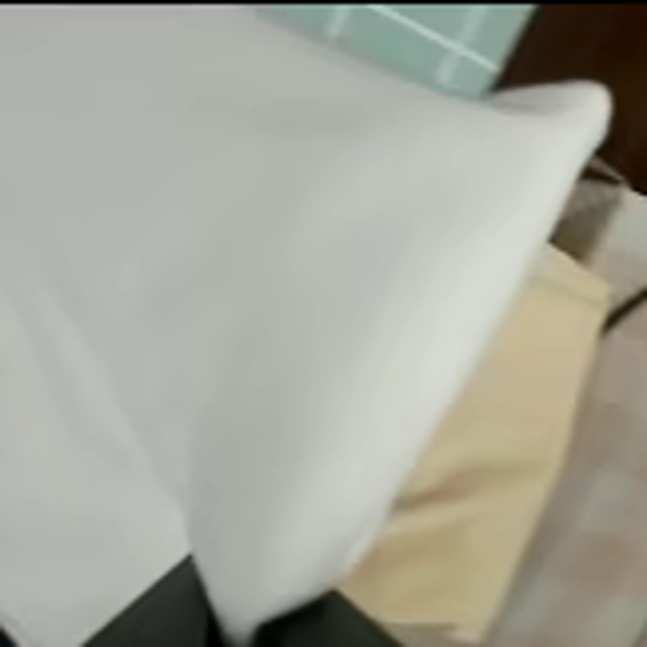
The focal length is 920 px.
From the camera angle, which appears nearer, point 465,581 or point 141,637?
point 141,637

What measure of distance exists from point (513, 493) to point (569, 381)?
2.45 inches

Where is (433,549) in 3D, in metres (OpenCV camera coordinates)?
(0.055, 0.114, 0.462)

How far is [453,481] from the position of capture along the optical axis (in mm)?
457

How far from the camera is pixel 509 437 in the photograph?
46.0cm

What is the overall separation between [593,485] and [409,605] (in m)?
0.119

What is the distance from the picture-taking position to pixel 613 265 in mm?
462

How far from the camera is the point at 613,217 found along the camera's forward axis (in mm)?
455

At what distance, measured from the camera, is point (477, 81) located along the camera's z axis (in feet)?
1.346

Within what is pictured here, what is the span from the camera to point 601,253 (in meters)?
0.459

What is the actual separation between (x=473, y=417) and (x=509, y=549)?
7.9 centimetres

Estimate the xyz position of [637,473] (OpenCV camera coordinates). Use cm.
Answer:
(16.7, 8.1, 50.6)

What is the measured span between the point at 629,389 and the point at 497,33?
194 mm

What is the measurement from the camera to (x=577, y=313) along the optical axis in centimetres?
45.3

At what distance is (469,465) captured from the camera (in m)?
0.457

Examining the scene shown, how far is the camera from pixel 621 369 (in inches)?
18.99

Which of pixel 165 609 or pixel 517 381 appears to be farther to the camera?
pixel 517 381

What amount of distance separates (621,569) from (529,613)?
0.189 feet

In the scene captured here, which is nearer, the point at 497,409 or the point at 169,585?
the point at 169,585

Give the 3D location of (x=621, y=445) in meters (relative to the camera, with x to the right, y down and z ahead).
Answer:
(0.155, 0.065, 0.497)

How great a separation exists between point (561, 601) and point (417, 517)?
4.76 inches
